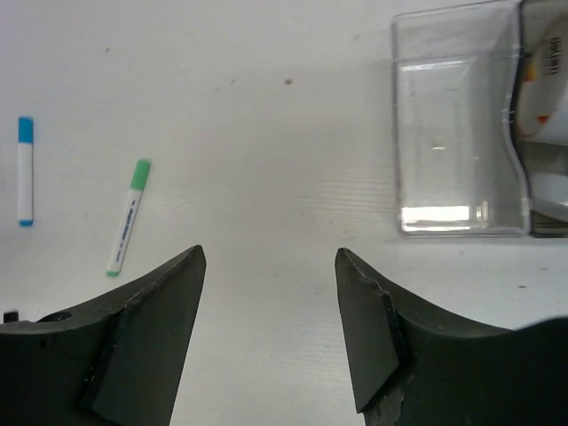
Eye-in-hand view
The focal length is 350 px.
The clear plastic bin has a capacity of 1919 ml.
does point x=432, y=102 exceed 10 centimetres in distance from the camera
yep
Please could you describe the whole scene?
A white tabletop is seen from above, with two black gripper fingers at the bottom of the view. Two white pens, one with a blue cap and one with a green cap, lie on the left. On the right is an empty clear plastic bin, next to another container that holds white objects and is partly out of view.
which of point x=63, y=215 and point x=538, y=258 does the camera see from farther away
point x=63, y=215
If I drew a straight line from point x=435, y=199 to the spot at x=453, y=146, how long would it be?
4.7 centimetres
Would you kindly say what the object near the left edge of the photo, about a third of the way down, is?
It is a white marker pen with a blue cap.
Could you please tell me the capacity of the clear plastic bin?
The clear plastic bin has a capacity of 1919 ml.
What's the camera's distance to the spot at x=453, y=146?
29.3 centimetres
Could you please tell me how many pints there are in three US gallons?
24 US pints
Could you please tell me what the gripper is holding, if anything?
The gripper isn't holding anything; its black fingers are open and empty.
